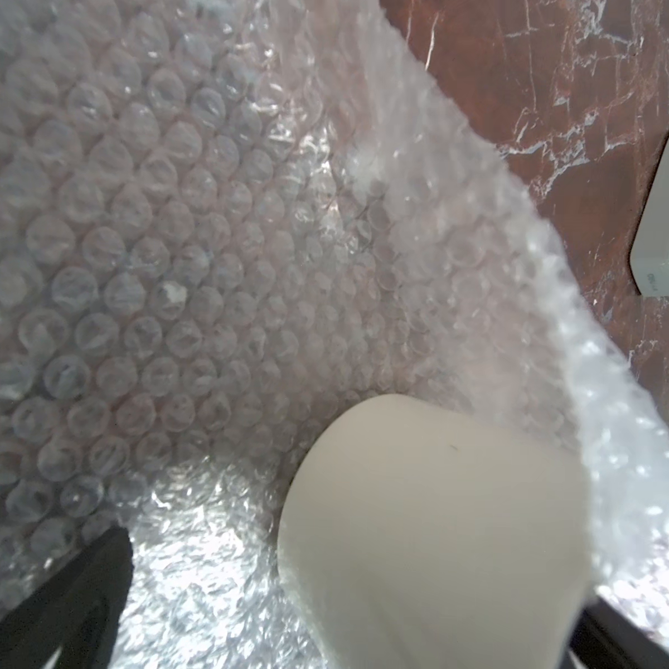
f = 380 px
Q1. If I'm the end effector, what's the offset to the bubble wrap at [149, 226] from my fingertips (millimetres)? Use a full sentence.
A1. The fingertips need to go 41 millimeters to the left, 67 millimeters up and 34 millimeters forward.

